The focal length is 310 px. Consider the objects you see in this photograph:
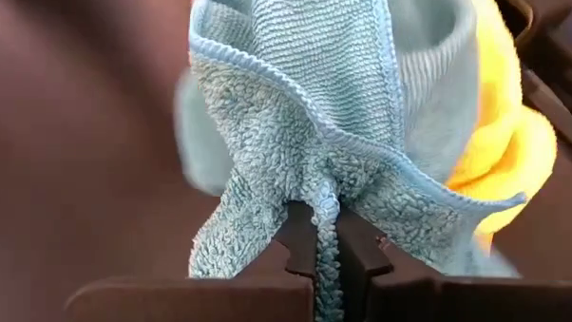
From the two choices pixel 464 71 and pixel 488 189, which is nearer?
pixel 464 71

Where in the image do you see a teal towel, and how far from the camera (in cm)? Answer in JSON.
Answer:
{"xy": [308, 134], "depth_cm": 10.1}

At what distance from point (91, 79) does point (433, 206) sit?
252mm

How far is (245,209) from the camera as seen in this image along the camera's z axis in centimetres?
10.5

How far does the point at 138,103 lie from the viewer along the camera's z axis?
0.727 ft

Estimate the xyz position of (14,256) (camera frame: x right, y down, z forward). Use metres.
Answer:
(-0.164, 0.058, 0.187)

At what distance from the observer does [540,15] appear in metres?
0.152

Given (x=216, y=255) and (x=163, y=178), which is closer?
(x=216, y=255)

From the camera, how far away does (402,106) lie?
0.321ft

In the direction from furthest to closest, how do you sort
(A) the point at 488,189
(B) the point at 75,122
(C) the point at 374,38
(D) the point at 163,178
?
(B) the point at 75,122
(D) the point at 163,178
(A) the point at 488,189
(C) the point at 374,38

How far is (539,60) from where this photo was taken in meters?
0.165

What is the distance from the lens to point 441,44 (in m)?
0.106

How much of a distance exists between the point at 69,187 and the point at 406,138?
0.681ft

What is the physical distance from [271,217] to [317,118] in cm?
3.5

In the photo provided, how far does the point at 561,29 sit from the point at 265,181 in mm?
178

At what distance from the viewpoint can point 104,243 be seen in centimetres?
18.3

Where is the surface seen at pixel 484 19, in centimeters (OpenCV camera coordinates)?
(9.2, -6.6, 14.1)

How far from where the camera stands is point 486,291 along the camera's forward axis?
3.4 centimetres
